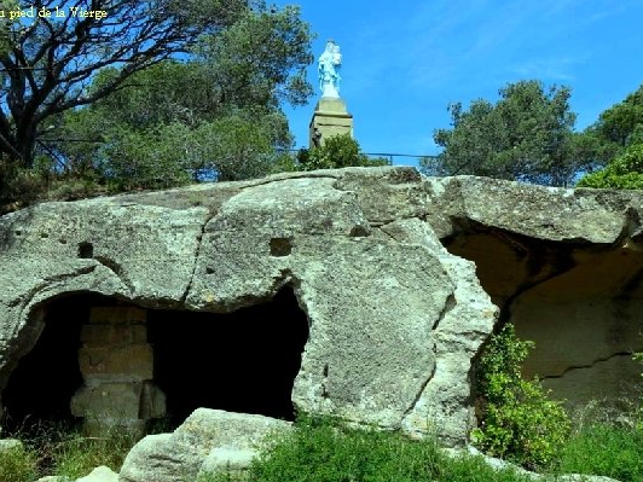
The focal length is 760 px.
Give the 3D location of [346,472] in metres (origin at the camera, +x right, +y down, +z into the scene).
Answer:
(0.14, 1.28, 4.18)

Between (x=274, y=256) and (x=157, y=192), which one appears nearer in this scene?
(x=274, y=256)

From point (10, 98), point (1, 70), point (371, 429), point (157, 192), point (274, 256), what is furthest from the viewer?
point (10, 98)

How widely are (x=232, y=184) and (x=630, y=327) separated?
457cm

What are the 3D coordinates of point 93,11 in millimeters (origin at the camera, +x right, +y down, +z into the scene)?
(-3853, -3883, 12822)

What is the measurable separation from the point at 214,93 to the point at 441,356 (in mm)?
11649

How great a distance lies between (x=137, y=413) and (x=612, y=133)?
70.9 feet

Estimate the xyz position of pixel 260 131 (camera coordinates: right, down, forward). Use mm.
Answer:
(-1010, -1819, 12556)

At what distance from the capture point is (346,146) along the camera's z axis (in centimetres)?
1342

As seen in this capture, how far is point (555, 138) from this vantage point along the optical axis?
77.0 feet

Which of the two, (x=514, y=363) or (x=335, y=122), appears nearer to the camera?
(x=514, y=363)

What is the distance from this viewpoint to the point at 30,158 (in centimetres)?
1348

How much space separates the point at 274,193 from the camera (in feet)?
20.1

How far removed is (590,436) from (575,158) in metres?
18.3

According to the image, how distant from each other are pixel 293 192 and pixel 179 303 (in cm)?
125

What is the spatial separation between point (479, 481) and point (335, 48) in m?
15.2

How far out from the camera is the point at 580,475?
4.70 metres

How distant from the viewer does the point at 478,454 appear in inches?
187

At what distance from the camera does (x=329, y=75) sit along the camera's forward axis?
18.4 m

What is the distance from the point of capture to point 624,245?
280 inches

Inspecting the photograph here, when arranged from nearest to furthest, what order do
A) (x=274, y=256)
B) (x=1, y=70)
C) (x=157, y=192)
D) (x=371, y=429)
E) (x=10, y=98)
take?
(x=371, y=429)
(x=274, y=256)
(x=157, y=192)
(x=1, y=70)
(x=10, y=98)

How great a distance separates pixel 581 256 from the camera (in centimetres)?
732

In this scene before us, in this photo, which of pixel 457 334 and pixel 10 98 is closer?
pixel 457 334
